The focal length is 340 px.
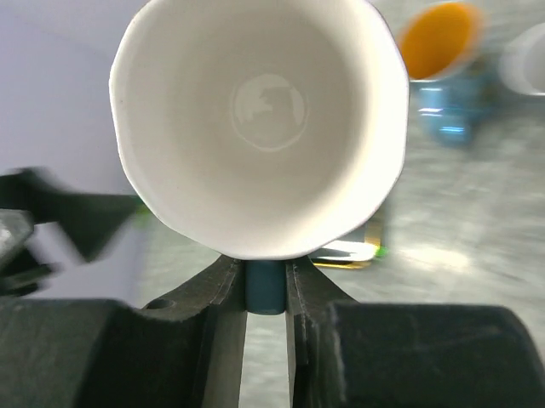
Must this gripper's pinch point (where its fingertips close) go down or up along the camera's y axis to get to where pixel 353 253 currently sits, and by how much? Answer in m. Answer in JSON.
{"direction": "down", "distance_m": 0.048}

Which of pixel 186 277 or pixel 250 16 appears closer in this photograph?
pixel 250 16

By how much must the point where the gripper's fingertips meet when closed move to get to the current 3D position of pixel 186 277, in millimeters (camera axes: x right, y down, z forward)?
(-183, 136, 537)

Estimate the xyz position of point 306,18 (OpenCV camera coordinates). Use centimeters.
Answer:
(0.8, -5.1, 9.1)

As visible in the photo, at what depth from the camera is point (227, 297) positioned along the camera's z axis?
8.1 centimetres

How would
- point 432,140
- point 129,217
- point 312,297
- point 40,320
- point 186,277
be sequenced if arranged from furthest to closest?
point 186,277, point 432,140, point 129,217, point 312,297, point 40,320

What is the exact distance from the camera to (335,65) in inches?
3.96

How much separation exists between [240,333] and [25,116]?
0.785 meters

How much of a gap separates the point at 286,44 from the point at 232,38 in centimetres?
1.6

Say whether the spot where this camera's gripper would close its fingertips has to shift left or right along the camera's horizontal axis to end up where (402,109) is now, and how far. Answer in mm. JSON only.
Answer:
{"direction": "right", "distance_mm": 40}

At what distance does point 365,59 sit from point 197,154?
0.060m

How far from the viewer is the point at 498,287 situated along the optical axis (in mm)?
336

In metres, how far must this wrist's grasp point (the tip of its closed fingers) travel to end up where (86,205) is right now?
0.195

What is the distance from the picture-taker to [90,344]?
0.032 meters

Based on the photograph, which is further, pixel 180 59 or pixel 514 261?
pixel 514 261

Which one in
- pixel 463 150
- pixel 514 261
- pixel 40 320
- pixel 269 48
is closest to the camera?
pixel 40 320

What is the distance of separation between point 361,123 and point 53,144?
0.789 meters

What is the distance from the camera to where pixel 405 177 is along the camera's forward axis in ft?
1.402

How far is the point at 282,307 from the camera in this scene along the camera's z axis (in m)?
0.112

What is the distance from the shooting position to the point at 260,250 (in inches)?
4.03

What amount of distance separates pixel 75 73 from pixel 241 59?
0.806 m

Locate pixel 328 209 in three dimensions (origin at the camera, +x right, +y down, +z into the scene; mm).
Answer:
(15, 2, 104)

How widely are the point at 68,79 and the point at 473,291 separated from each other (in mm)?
848

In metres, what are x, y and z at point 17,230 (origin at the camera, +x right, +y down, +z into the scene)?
(-0.137, 0.015, 0.173)

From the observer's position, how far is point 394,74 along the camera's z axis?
0.300 feet

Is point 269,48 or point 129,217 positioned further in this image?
point 129,217

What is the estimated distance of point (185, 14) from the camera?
0.295 ft
